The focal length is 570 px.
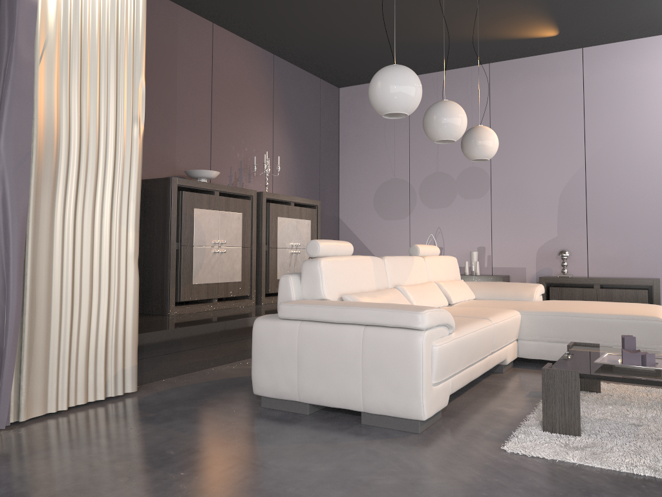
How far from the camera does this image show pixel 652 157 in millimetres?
5768

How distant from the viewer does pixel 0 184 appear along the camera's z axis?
2420mm

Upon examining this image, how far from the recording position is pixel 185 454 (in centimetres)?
220

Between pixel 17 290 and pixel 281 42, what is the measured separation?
4.28 meters

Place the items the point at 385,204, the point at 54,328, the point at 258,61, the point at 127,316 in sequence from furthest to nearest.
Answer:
the point at 385,204 > the point at 258,61 > the point at 127,316 > the point at 54,328

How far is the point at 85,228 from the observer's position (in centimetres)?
292

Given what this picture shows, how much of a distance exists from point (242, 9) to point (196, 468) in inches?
167

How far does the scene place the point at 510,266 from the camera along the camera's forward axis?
6.41 m

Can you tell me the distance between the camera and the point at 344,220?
7.51 metres

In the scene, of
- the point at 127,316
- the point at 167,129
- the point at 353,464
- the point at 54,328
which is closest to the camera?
the point at 353,464

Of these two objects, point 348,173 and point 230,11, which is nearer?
point 230,11

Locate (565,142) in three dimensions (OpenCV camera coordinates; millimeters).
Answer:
(2534, -837, 6191)

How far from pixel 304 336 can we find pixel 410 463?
0.83 metres

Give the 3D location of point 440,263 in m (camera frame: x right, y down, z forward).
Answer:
(0.89, 0.35, 4.64)

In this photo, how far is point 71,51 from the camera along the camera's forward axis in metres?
2.88

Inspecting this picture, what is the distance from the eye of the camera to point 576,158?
241 inches

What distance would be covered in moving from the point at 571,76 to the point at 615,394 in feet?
13.4

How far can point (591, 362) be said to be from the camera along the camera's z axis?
268 centimetres

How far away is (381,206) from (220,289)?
294cm

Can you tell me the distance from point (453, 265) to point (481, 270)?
1813 mm

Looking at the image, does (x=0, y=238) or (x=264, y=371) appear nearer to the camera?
(x=0, y=238)

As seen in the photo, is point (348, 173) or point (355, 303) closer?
point (355, 303)

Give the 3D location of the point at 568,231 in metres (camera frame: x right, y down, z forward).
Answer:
(2.54, 0.12, 6.13)
